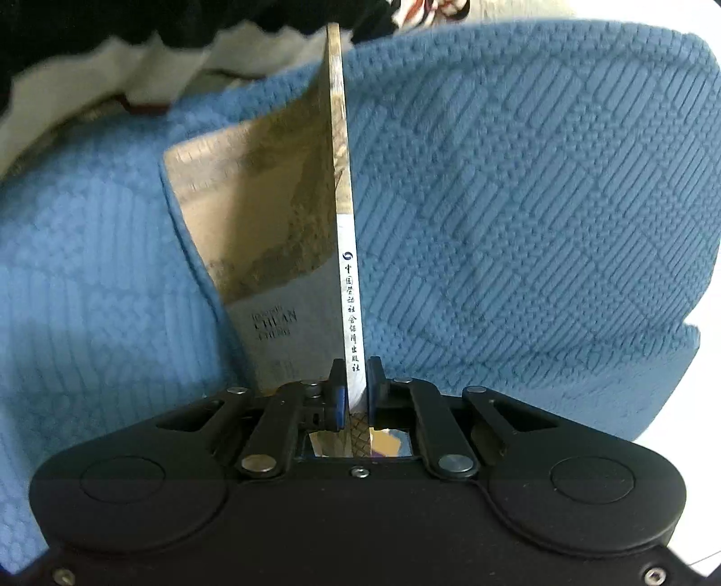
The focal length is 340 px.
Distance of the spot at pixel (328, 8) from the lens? 17.7 centimeters
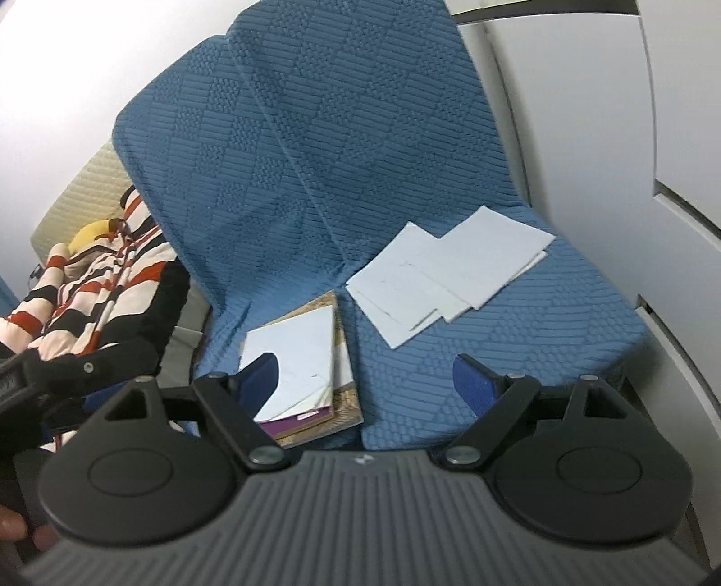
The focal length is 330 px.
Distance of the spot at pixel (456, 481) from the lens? 5.0 centimeters
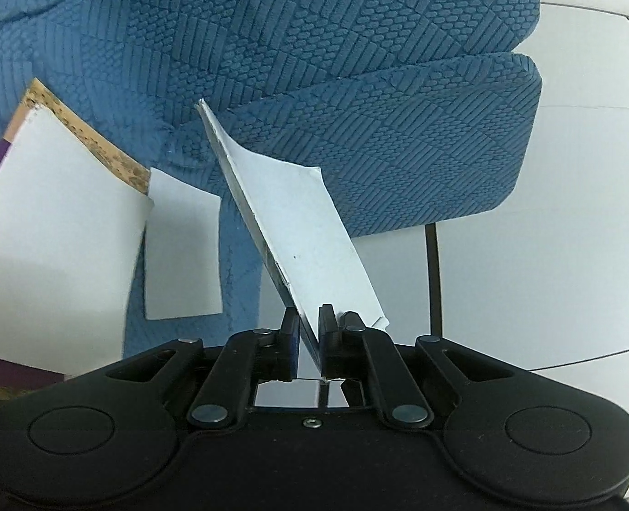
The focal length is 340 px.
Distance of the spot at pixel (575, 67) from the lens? 73.1 centimeters
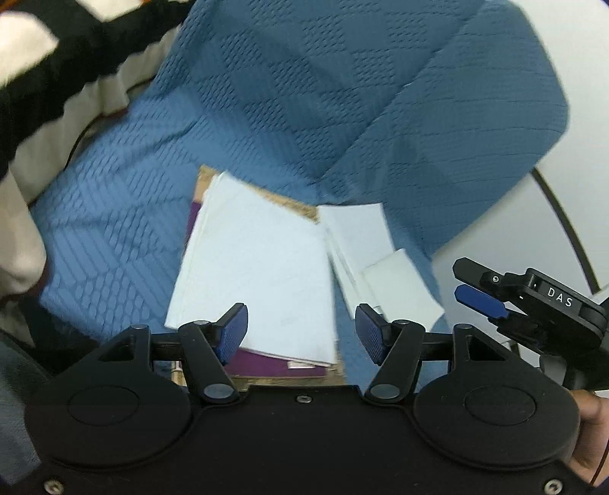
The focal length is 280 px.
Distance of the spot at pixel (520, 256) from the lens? 54.4 centimeters
